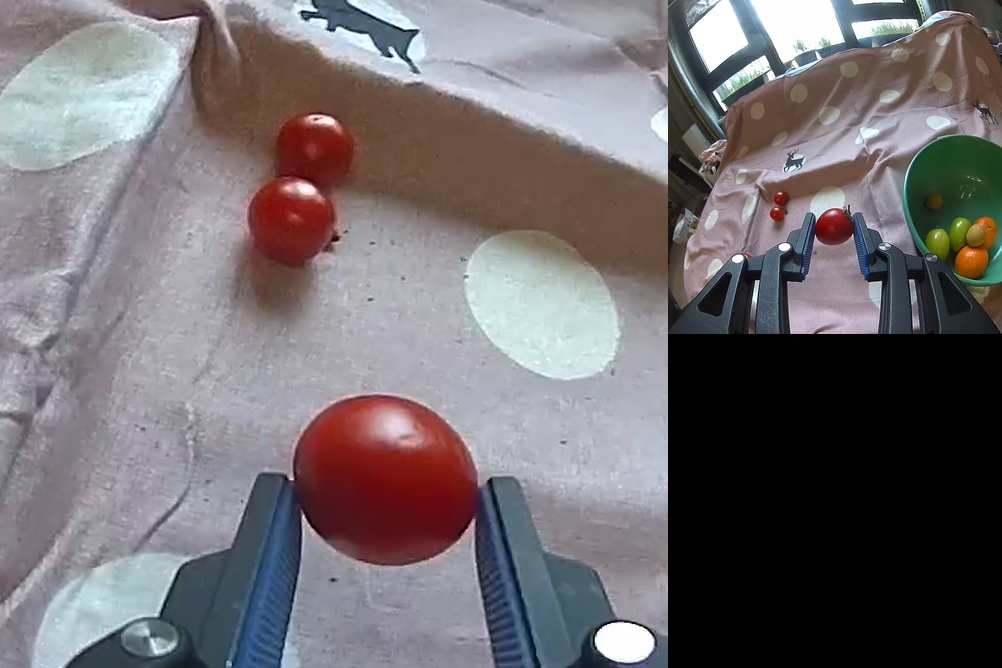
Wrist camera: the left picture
Operator: Check whether the width of the smooth red tomato at 383,496 is under 2 inches. Format: JSON
Robot: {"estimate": true}
Operator: I'd like the distance from the camera to the smooth red tomato at 383,496. In inches, please. Format: JSON
Robot: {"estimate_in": 4.3}
